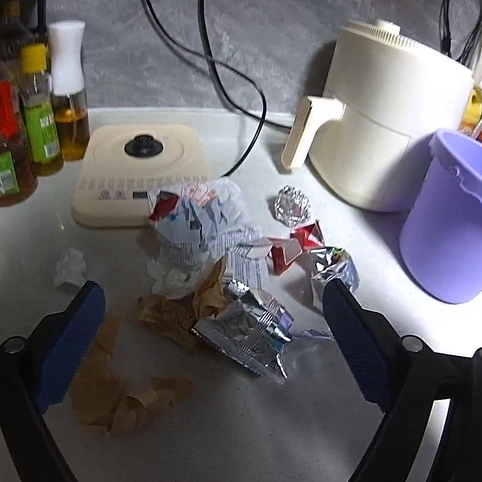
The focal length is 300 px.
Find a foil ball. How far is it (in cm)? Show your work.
Pixel: (292, 207)
Edge pixels: (282, 187), (297, 224)
Size in the image = √((297 - 282)² + (224 - 187)²) = 40 px
Real size ≈ 5.0 cm
Distance from the camera = focal length × real size / size in the image = 300 × 5.0 / 40 = 37.5 cm
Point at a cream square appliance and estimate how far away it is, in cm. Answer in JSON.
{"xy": [140, 171], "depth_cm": 38.1}
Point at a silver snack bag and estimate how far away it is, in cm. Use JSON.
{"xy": [245, 328], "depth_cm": 19.7}
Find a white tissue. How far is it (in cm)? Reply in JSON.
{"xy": [70, 267], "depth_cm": 26.1}
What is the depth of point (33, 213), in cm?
33.6
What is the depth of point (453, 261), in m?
0.253
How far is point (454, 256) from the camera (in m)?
0.251
